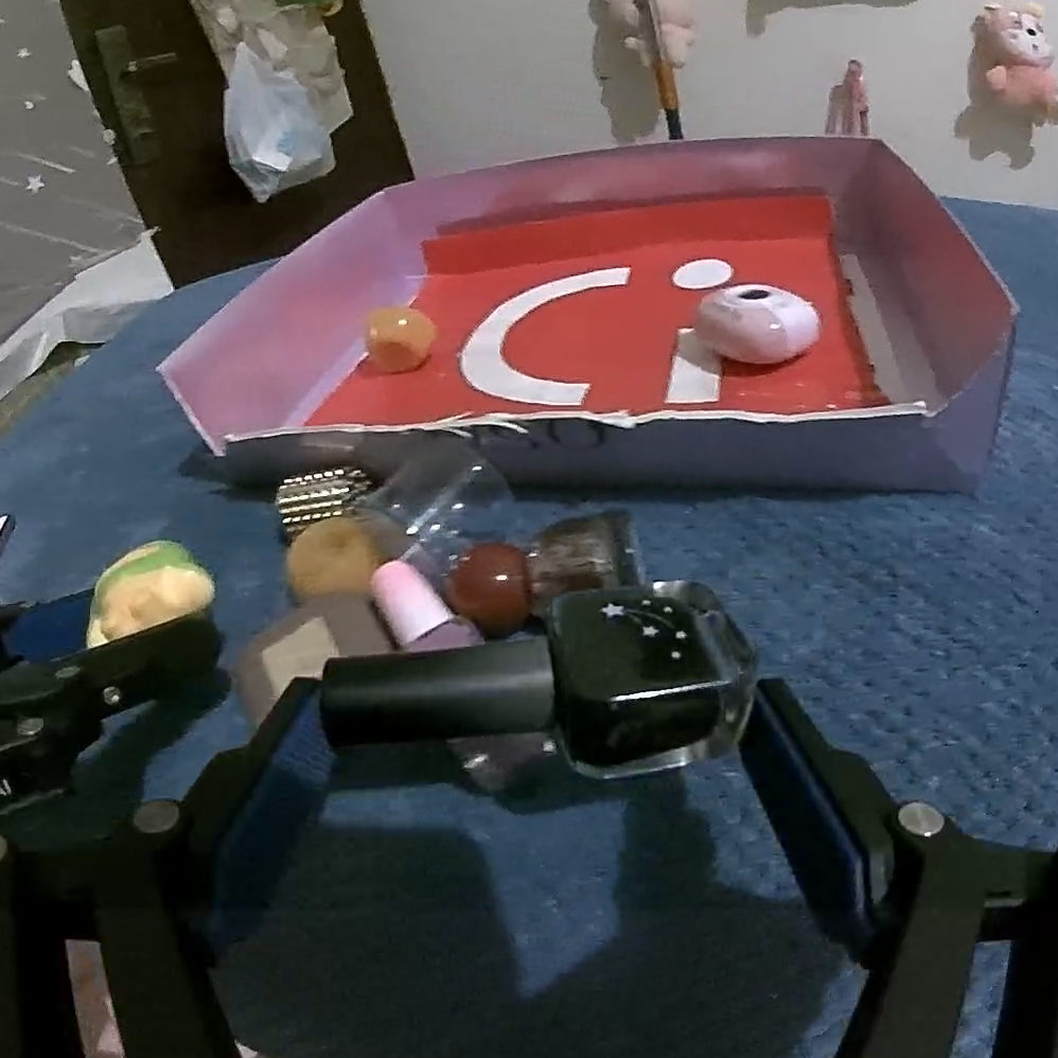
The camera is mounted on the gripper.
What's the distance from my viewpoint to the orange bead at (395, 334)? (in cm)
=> 30.6 cm
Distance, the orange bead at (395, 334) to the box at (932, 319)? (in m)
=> 0.247 m
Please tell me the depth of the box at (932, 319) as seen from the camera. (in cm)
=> 22.5 cm
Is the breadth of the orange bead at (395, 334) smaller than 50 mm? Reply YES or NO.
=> YES
